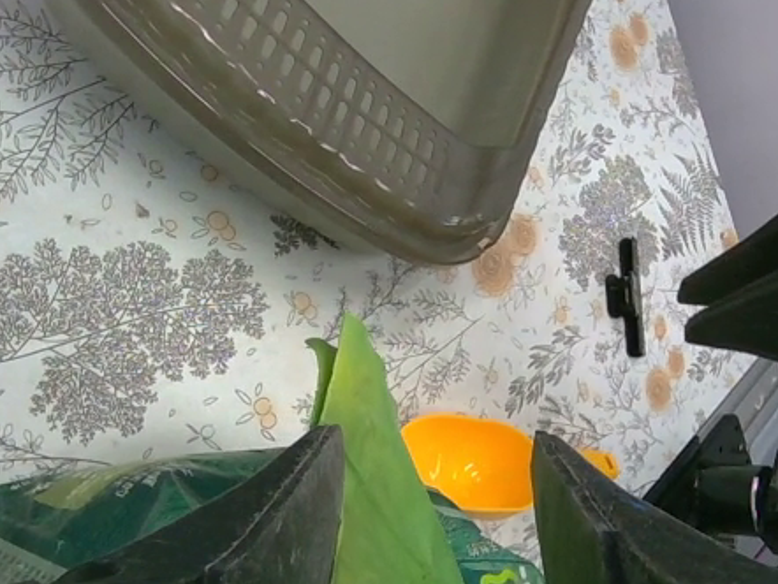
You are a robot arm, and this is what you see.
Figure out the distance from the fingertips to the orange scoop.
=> 26 cm
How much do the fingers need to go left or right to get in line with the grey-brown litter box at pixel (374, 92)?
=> 3 cm to the left
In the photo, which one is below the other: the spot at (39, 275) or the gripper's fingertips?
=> the gripper's fingertips
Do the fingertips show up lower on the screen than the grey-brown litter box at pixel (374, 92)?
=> yes
